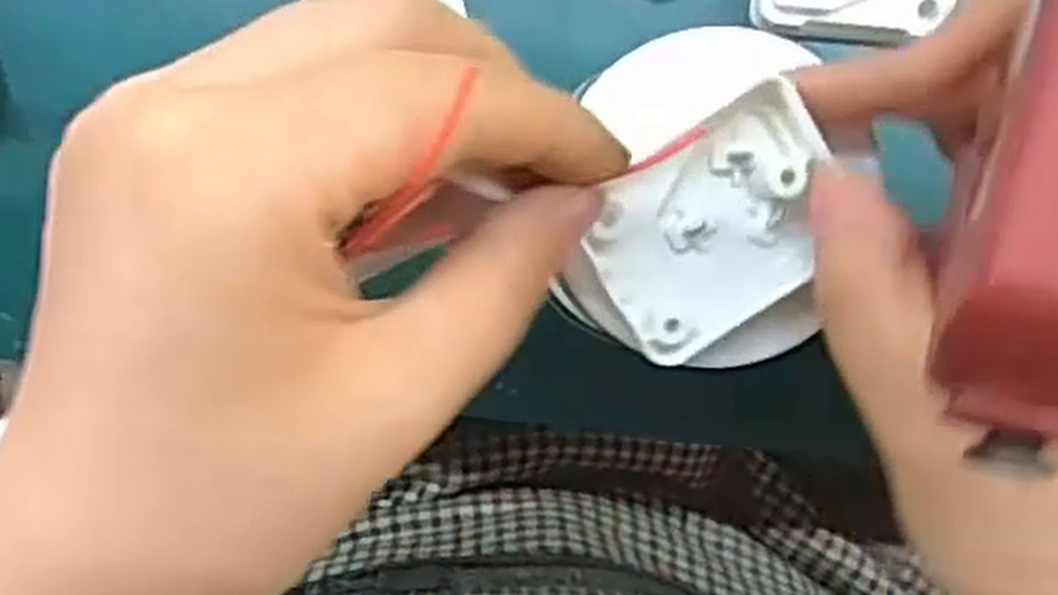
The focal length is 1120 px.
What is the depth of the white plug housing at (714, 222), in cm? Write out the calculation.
Opposite edges: (582, 304), (825, 141)
Real size ≈ 5.7 cm
Size in pixels = sqrt((825 - 582)^2 + (304 - 141)^2) = 293 px
Depth = focal length * real size / size in pixels = 1120 * 5.7 / 293 = 21.8 cm
